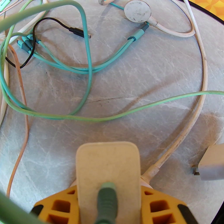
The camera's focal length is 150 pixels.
How far back from the lens is point (48, 185)? (in inches) Number only.
Answer:
5.3
what's the gap in depth from the white plug at (107, 160) to point (36, 86)
(in inches) Number only.
Answer:
3.2
Which has the larger distance to the camera, point (58, 138) or point (160, 69)?
Answer:
point (160, 69)
Find the depth of point (54, 41). (in inches) Number only.
Answer:
6.2
how far the white plug at (107, 160) from point (58, 190)
(in inches) Number only.
Answer:
4.3
What's farther from the viewpoint: point (220, 60) or point (58, 190)?
Answer:
point (220, 60)
